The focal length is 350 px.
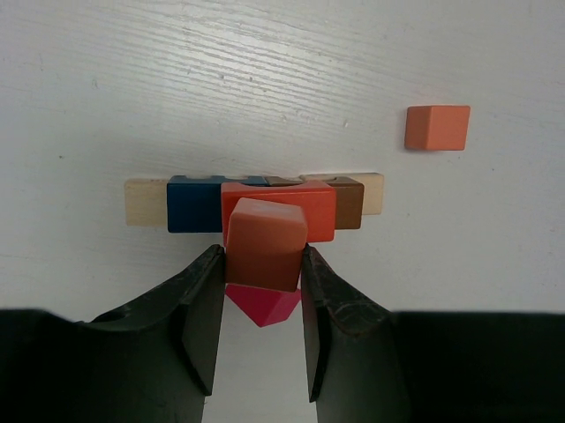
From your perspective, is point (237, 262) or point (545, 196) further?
point (545, 196)

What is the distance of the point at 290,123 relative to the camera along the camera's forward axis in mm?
242

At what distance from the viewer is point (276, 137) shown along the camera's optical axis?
243 millimetres

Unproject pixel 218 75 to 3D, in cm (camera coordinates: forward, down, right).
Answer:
(22.6, -9.1, -3.8)

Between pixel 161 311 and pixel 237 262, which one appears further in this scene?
pixel 237 262

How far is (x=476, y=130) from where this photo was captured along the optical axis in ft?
0.873

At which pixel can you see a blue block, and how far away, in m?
[195, 205], 0.201 m

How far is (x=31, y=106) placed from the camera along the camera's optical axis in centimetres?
21.3

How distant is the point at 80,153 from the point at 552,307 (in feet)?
1.391

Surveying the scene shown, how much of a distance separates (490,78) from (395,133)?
8.3 cm

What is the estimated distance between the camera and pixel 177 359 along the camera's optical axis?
7.6 centimetres

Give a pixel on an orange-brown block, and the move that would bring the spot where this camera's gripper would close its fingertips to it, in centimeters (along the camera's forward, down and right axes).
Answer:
(266, 233), offset (-1.4, -1.0, 0.2)

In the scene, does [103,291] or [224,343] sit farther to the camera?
[224,343]

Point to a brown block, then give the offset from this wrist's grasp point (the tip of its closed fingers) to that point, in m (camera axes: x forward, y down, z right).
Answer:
[349, 203], offset (0.067, -0.024, 0.051)

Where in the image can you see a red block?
(262,307)

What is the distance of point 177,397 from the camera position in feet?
0.254

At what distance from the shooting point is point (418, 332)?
1.31 inches

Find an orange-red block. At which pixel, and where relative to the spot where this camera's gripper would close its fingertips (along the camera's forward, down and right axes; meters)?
[322, 212], offset (0.034, -0.018, 0.030)

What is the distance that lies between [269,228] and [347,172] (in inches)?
5.51

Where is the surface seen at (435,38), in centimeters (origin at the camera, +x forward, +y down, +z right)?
(24.2, -12.5, 11.3)

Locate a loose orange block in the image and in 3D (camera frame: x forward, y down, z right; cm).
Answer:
[437,128], at (22.9, -5.8, 10.8)

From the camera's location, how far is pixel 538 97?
267 mm

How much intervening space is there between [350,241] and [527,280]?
180 mm
